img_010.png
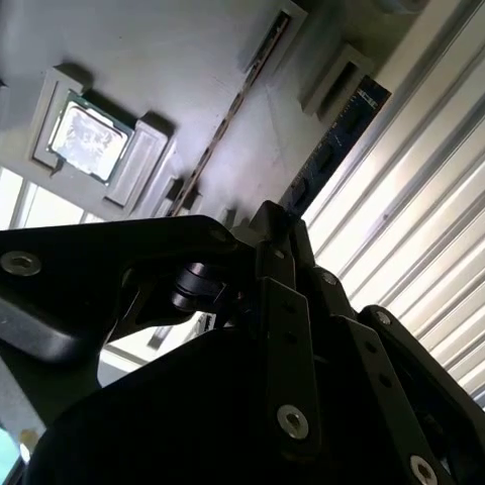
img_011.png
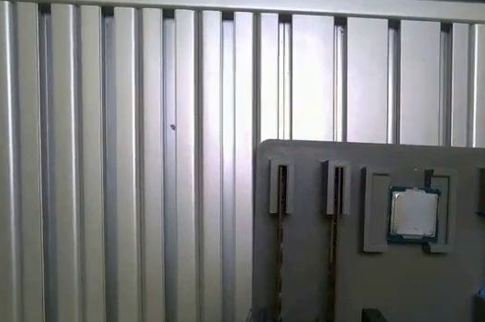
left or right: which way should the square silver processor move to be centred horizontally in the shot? Left
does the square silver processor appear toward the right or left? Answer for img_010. Left
